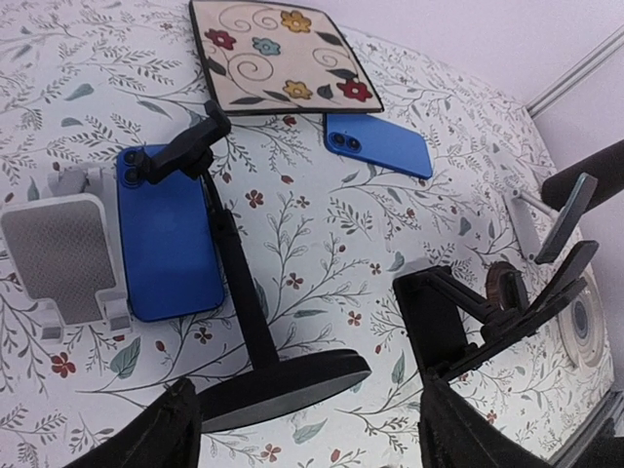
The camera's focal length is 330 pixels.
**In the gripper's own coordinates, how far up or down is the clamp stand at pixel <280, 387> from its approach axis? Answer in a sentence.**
The up/down move of the end effector in its own frame that lines it up with the clamp stand at pixel <280, 387> is 3.3 cm down.

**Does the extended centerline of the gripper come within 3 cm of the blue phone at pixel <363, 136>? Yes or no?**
No.

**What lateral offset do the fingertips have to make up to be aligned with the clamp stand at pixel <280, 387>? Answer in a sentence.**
The side offset from the fingertips to the clamp stand at pixel <280, 387> works out to 1.3 cm left.

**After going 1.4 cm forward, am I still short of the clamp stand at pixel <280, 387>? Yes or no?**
Yes.

